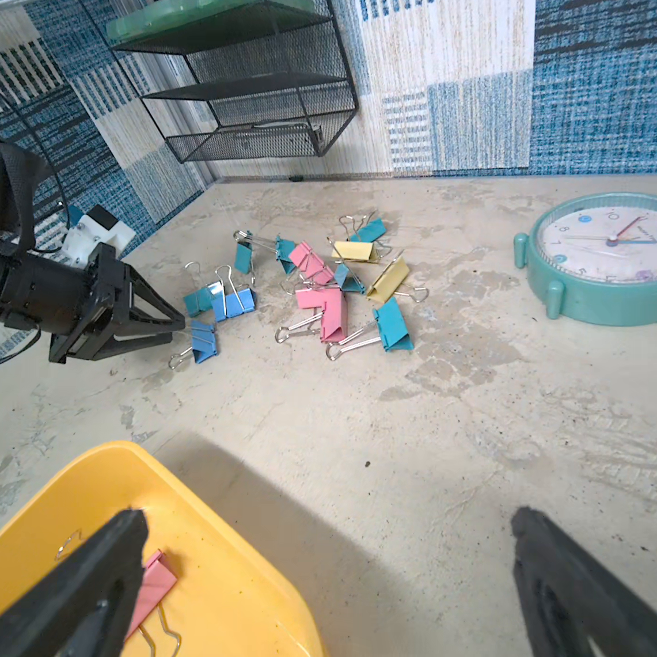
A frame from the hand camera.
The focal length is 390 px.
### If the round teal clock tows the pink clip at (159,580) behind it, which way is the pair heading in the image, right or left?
right

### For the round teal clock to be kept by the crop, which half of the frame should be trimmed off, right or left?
left

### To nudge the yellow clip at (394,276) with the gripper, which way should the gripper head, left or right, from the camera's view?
right

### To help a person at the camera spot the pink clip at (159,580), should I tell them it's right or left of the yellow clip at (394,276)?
left

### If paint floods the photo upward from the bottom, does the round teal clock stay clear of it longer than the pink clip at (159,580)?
yes

